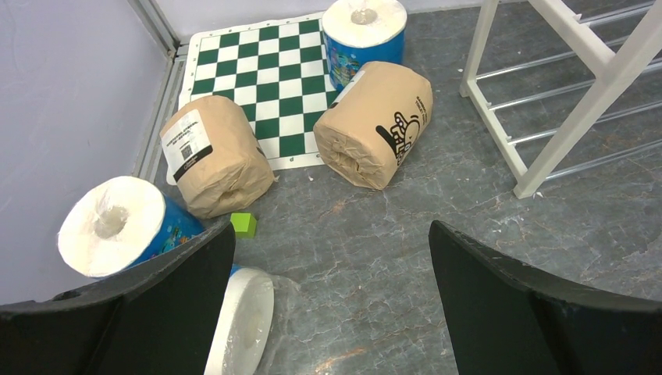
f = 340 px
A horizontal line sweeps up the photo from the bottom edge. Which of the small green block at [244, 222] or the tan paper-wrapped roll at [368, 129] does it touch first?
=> the small green block
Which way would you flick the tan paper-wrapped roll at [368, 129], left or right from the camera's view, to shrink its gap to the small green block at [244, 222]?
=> left
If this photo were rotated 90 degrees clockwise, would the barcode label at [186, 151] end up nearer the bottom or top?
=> top
